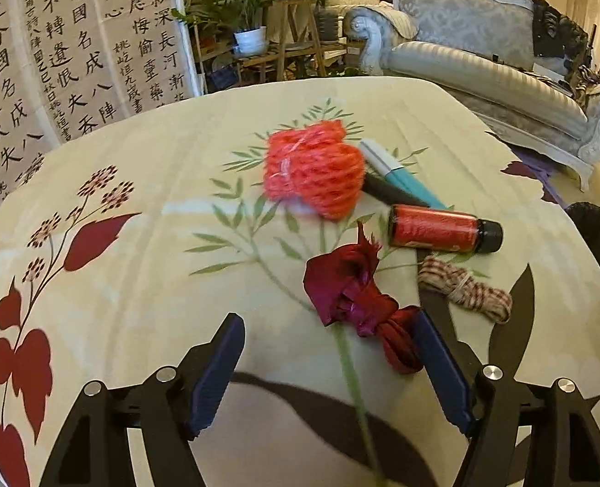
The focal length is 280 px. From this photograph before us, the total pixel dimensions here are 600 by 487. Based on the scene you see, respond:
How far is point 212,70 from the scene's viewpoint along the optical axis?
1258 mm

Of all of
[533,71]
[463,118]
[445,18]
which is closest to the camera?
[463,118]

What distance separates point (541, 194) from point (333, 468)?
25.6cm

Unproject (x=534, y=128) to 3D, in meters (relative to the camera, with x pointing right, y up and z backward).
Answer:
(1.309, 0.671, -1.076)

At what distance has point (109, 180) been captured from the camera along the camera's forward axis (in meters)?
0.25

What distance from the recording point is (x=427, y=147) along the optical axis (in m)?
0.23

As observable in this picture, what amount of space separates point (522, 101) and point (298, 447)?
1742mm

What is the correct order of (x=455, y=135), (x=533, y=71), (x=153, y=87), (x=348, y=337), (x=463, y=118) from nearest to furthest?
(x=348, y=337)
(x=455, y=135)
(x=463, y=118)
(x=153, y=87)
(x=533, y=71)

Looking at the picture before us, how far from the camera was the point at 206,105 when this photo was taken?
344 mm

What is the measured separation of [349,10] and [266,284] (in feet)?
6.16

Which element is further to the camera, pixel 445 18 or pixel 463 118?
pixel 445 18

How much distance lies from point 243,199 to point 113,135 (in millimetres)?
315

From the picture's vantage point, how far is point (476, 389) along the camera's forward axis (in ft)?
0.20

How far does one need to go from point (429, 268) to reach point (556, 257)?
0.11 m

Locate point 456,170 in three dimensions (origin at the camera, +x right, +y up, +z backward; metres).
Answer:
(0.128, 0.061, -0.201)

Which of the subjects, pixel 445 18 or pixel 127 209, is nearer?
pixel 127 209

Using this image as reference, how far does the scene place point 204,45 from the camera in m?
1.12

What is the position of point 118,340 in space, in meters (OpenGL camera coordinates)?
(-0.108, -0.056, -0.133)

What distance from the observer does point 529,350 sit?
105 mm

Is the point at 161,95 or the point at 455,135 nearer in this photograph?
the point at 455,135

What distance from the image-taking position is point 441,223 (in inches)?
5.54

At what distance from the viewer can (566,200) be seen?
0.99 metres

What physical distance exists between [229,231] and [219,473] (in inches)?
5.57
